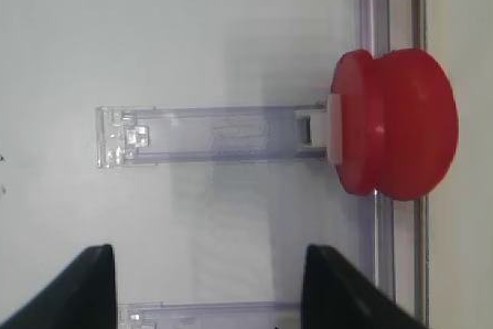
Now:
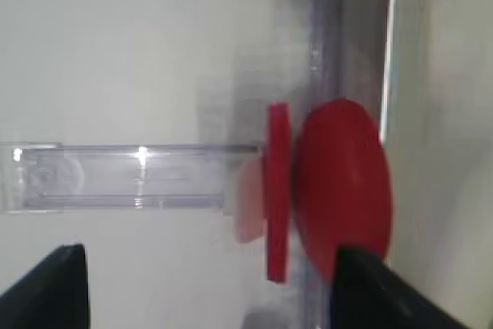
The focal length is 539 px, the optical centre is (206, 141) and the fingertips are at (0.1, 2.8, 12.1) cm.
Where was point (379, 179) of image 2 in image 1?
[449, 105]
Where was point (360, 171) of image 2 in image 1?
[433, 96]
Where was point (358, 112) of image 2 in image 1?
[424, 55]
